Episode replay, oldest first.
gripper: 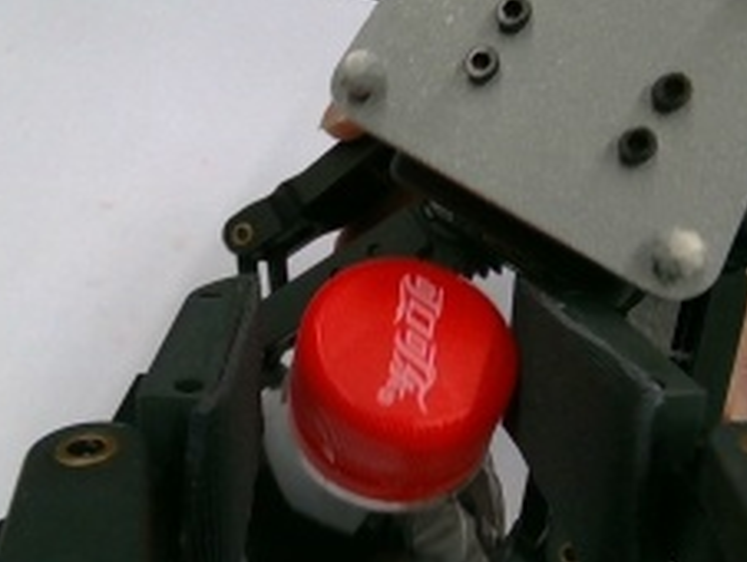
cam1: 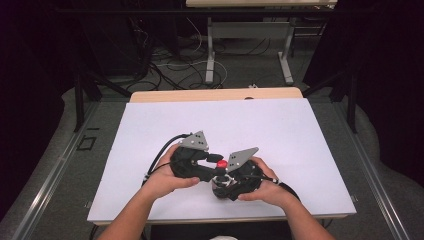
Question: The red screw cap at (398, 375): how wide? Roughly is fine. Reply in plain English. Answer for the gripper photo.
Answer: The red screw cap at (398, 375): about 27 mm.

